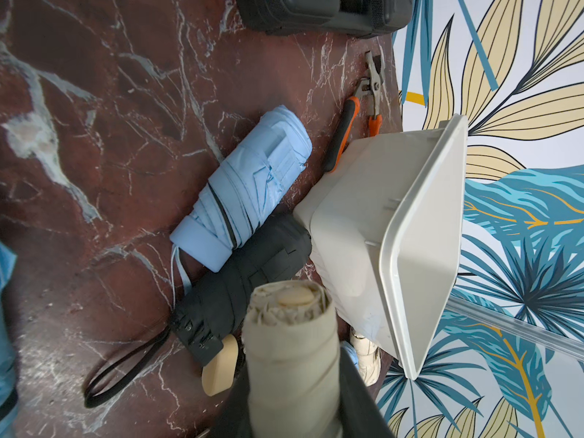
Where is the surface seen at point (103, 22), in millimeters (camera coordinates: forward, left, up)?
(159, 120, 117)

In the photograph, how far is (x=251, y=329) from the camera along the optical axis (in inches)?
2.67

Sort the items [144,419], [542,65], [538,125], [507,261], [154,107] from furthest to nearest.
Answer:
[507,261]
[538,125]
[542,65]
[144,419]
[154,107]

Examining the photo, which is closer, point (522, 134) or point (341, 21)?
point (341, 21)

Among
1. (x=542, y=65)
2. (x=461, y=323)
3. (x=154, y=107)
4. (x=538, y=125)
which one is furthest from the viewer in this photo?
(x=461, y=323)

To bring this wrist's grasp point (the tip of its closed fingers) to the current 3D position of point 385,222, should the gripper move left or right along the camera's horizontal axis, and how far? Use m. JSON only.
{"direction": "right", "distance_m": 0.080}

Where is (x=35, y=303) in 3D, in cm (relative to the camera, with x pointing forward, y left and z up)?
(16.2, 16.5, -5.1)

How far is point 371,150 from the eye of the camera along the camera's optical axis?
31.1 centimetres

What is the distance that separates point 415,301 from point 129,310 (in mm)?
401

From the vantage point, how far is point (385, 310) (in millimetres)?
251

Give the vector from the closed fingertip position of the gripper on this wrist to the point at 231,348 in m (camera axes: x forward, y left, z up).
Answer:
(0.152, 0.063, -0.071)

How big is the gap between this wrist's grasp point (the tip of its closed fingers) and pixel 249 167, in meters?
0.157

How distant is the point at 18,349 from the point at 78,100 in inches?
6.05

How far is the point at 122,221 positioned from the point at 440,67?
51.6cm

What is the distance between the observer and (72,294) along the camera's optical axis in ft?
0.574

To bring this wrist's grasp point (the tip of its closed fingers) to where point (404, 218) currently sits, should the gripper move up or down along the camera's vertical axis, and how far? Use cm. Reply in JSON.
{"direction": "up", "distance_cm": 5.0}

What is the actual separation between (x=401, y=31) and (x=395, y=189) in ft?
1.130

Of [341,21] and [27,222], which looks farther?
[341,21]

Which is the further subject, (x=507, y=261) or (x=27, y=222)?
(x=507, y=261)

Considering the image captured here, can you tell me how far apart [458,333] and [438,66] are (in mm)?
766

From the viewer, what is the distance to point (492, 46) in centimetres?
36.3

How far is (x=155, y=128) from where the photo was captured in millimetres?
190

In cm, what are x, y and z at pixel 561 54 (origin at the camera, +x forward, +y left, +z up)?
(32.9, -37.3, 21.3)

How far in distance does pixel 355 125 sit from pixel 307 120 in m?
0.112

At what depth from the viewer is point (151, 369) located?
0.226 metres

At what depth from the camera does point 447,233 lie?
1.289ft

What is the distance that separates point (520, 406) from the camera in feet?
2.063
